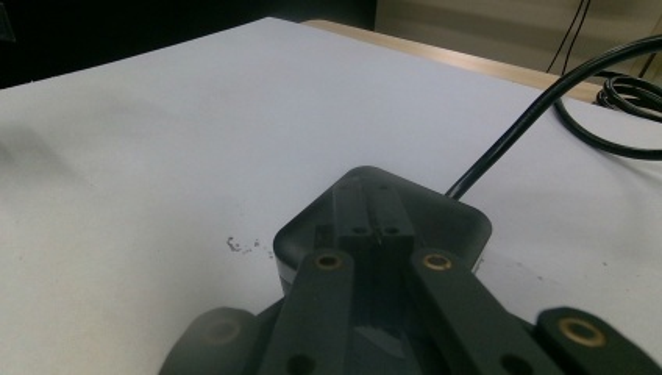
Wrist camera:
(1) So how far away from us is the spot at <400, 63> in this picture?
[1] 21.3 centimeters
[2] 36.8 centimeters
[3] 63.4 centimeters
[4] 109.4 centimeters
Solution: [2] 36.8 centimeters
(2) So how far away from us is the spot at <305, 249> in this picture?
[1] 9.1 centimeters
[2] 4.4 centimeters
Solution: [1] 9.1 centimeters
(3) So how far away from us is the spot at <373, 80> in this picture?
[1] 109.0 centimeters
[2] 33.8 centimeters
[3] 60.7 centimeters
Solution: [2] 33.8 centimeters
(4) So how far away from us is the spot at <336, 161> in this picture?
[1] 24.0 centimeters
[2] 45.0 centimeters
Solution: [1] 24.0 centimeters
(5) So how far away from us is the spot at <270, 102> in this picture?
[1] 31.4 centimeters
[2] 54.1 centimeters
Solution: [1] 31.4 centimeters
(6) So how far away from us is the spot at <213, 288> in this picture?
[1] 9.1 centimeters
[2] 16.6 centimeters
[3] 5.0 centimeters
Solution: [2] 16.6 centimeters
